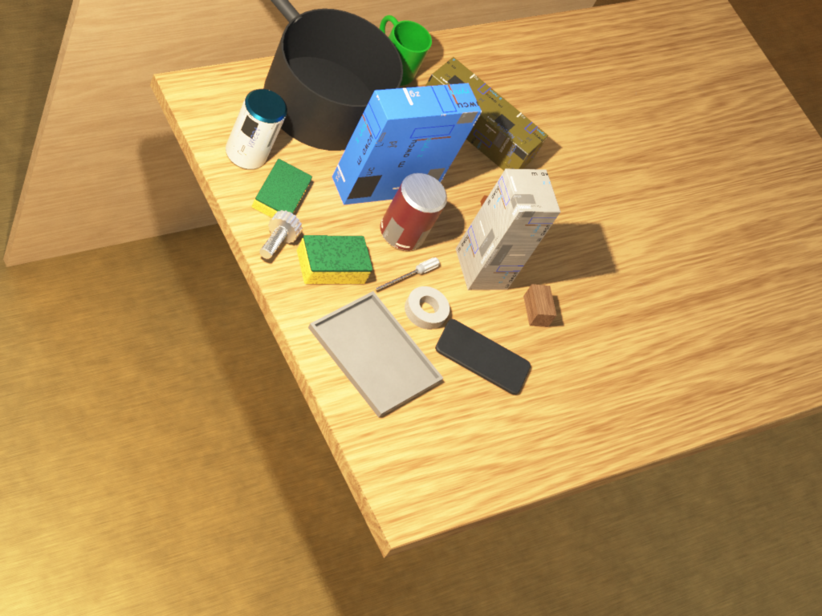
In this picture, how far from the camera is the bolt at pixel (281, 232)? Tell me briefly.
I'd say 2.6 metres.
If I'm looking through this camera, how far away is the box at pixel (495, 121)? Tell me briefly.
The depth is 2.8 metres.
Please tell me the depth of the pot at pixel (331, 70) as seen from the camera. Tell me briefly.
It's roughly 2.8 metres from the lens.
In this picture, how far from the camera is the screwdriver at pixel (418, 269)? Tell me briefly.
The screwdriver at pixel (418, 269) sits about 2.6 metres away.
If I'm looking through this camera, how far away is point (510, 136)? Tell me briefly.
About 2.8 metres from the camera.
